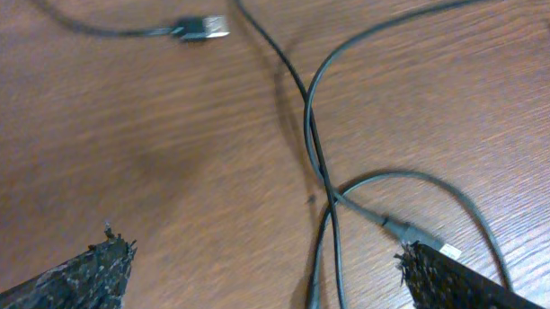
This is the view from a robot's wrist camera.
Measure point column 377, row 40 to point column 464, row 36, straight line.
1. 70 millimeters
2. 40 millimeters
1.
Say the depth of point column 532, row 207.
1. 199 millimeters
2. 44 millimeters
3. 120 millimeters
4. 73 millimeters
1.
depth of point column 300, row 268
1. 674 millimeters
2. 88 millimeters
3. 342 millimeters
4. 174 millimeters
4.
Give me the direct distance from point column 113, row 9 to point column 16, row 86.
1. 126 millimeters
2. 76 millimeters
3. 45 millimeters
2.
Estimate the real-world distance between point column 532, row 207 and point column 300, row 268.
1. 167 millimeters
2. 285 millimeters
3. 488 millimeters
1.
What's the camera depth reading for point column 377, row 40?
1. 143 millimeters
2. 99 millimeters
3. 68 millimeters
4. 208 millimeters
4.
